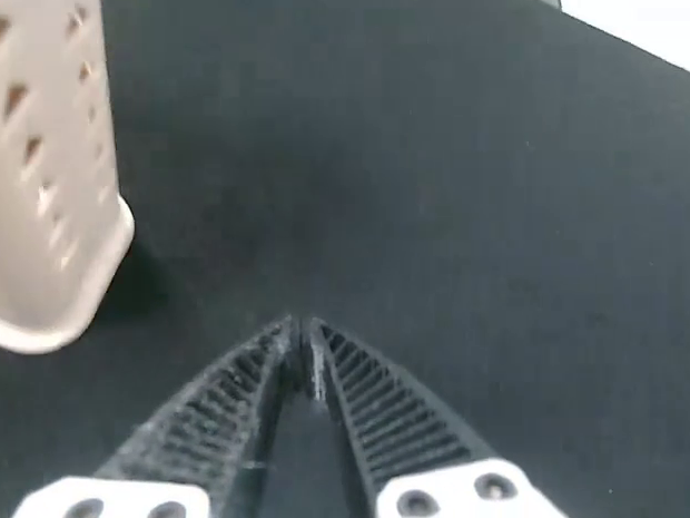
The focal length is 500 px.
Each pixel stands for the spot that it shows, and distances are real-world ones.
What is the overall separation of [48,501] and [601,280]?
0.287 metres

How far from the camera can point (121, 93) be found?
24.8 centimetres

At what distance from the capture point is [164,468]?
0.084 meters

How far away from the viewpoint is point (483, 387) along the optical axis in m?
0.237

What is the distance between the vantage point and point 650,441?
0.251 m

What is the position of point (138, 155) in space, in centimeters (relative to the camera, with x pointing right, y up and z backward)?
(-9.7, 4.8, -23.6)

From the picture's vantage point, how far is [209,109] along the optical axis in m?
0.260

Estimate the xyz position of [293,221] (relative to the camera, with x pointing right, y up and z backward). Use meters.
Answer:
(-0.025, 0.018, -0.245)

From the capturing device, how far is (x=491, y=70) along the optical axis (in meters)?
0.345

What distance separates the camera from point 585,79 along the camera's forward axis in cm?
37.5

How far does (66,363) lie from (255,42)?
19.9 cm

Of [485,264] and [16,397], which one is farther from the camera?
[485,264]

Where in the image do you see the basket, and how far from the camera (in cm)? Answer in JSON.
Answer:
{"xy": [46, 191], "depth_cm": 13.8}

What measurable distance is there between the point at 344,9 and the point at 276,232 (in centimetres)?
17.6

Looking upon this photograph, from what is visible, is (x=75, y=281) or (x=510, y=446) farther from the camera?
(x=510, y=446)

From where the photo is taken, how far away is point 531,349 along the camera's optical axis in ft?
0.834

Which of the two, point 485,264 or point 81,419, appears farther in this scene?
point 485,264

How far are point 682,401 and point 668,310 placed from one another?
0.053 m
